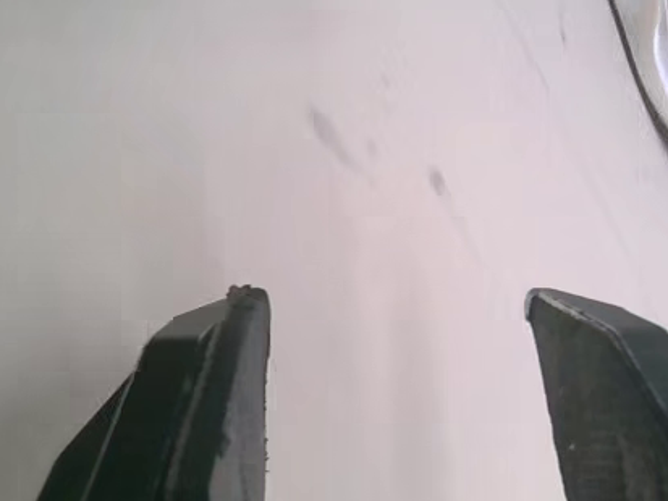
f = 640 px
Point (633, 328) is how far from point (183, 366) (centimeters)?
5.2
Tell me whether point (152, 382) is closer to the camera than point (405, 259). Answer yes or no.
yes
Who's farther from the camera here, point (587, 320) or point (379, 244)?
point (379, 244)
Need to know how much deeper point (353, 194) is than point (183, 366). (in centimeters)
10.6
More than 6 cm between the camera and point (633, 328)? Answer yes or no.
yes
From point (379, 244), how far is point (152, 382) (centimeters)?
11.5
